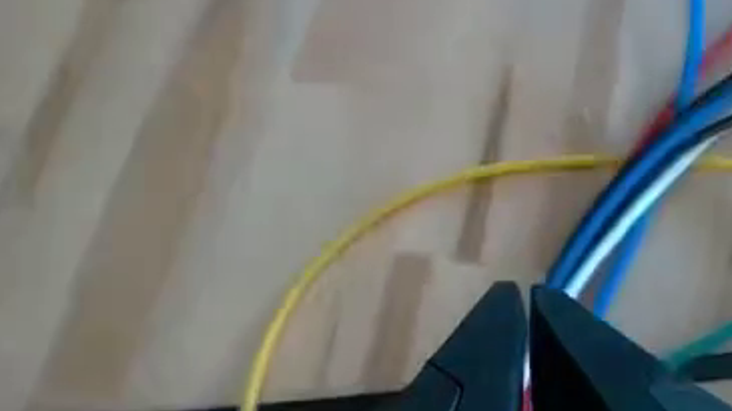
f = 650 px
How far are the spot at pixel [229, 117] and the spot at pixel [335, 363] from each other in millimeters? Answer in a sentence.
The real-world distance between the spot at pixel [229, 117] and the spot at pixel [335, 363] is approximately 75 mm.
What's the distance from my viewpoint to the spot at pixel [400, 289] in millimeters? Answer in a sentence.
In camera coordinates, the spot at pixel [400, 289] has a depth of 142 mm.
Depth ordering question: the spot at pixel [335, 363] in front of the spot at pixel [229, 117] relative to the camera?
yes
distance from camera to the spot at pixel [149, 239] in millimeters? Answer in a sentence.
The distance from the camera to the spot at pixel [149, 239] is 178 mm.
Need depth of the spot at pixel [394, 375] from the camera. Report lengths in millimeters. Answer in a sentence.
The distance from the camera to the spot at pixel [394, 375] is 136 mm.
